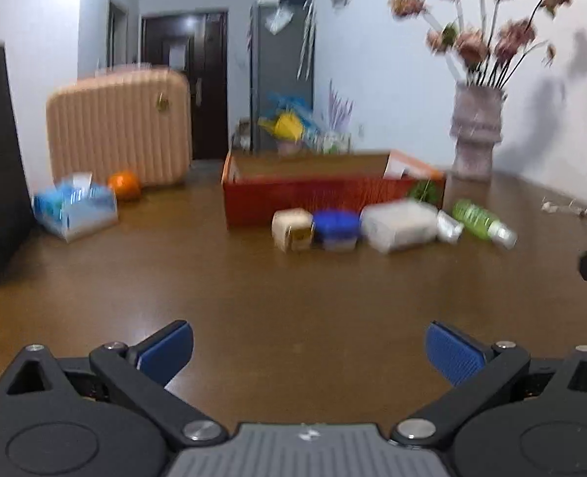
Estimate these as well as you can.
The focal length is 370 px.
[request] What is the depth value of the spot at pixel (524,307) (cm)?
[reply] 30.8 cm
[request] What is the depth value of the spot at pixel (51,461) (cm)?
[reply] 4.1 cm
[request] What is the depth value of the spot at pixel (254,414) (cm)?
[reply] 21.3 cm
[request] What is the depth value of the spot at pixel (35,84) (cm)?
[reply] 221.3 cm
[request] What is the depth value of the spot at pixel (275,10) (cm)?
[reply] 283.8 cm
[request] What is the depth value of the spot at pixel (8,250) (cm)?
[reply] 40.9 cm
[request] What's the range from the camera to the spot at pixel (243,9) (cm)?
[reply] 420.9 cm
